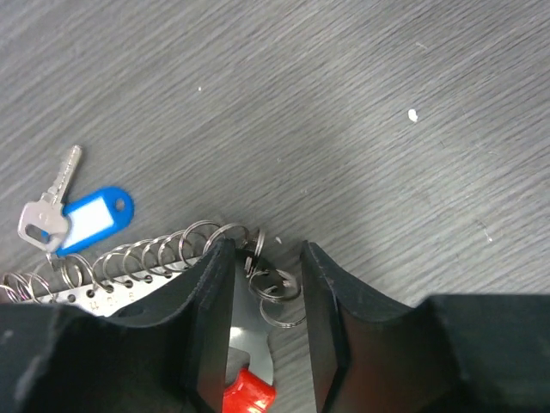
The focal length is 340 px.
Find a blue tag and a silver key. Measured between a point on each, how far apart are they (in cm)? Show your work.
Blue tag: at (104, 212), depth ≈ 16.0 cm
Silver key: at (43, 227), depth ≈ 16.6 cm
Offset in the image plane ≈ 3.4 cm
Depth offset = 16.6 - 16.0 = 0.6 cm
Total distance = sqrt(offset in the image plane^2 + depth offset^2) = sqrt(3.4^2 + 0.6^2) = 3.5 cm
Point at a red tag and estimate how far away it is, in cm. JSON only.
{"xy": [249, 395], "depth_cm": 15.7}
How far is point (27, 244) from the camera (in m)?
0.17
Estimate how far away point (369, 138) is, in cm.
14.8
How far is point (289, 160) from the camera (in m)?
0.15
